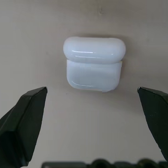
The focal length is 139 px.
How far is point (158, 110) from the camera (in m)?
0.078
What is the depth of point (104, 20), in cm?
11.3
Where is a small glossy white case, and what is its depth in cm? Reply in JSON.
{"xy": [93, 63], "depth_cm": 11.1}
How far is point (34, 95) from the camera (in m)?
0.077
